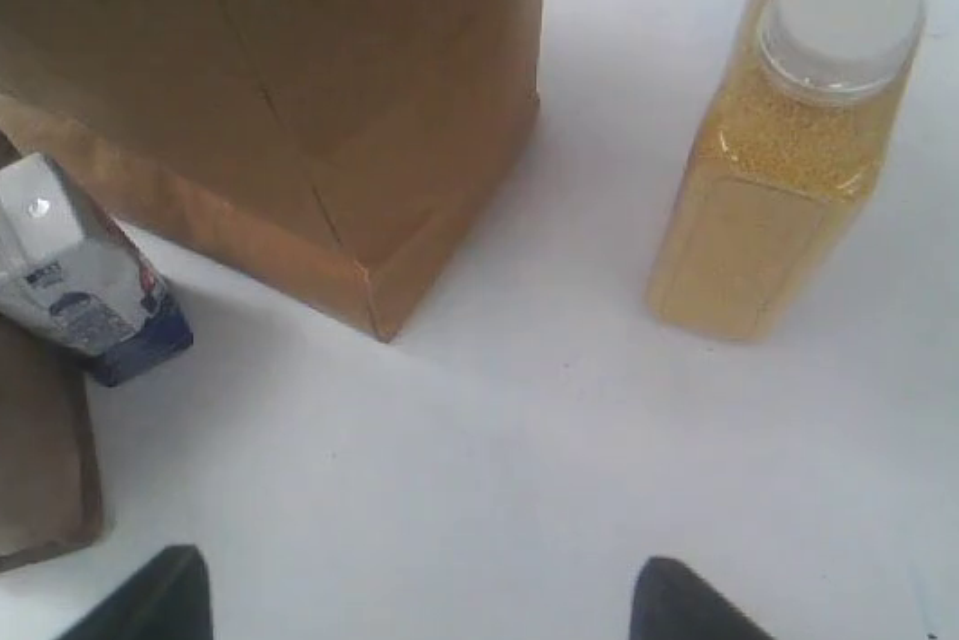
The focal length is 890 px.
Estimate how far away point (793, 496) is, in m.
0.360
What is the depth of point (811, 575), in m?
0.349
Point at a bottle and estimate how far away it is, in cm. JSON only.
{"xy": [784, 172], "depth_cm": 26.3}
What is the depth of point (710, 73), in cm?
43.0
